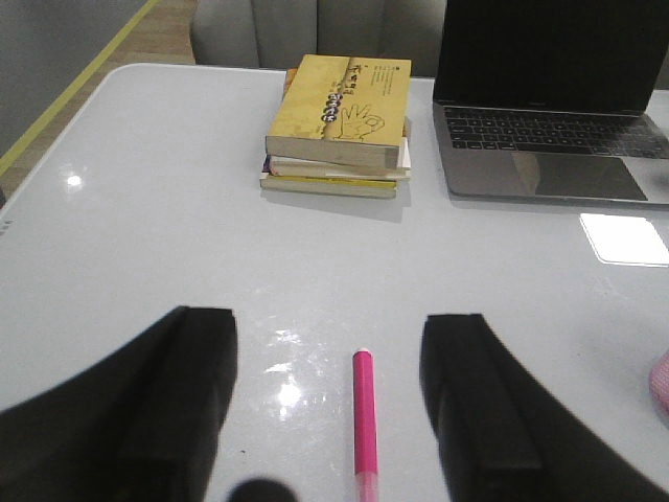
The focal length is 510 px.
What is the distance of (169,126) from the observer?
671 millimetres

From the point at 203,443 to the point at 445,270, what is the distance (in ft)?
1.43

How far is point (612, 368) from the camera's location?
1.383 ft

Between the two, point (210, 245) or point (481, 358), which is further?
point (210, 245)

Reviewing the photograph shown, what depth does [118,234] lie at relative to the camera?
0.52m

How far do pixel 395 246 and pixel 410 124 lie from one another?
0.24 m

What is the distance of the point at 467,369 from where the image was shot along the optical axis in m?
0.09

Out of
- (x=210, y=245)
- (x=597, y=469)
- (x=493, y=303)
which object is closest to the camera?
(x=597, y=469)

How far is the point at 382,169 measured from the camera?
0.56 metres

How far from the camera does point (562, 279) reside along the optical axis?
0.49 m

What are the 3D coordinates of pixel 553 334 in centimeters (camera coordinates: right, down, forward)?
(18.8, 9.2, 44.6)

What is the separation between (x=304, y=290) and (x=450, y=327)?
1.223ft

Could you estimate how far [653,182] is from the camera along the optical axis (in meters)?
0.60

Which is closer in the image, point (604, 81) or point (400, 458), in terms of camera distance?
point (400, 458)

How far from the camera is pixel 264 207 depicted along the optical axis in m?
0.56

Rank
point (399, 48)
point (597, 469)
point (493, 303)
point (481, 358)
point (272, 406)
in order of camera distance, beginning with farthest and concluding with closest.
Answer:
point (399, 48) → point (493, 303) → point (272, 406) → point (481, 358) → point (597, 469)

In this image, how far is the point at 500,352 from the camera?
96 mm

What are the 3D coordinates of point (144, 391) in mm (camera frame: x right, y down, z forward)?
(-32, 27, 86)

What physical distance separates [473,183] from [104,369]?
1.795ft

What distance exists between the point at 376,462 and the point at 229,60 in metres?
0.81

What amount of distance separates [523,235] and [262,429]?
33.0 centimetres

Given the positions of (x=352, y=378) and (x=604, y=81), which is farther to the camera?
(x=604, y=81)

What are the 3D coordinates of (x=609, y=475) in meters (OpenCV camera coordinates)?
(0.035, 0.032, 0.066)
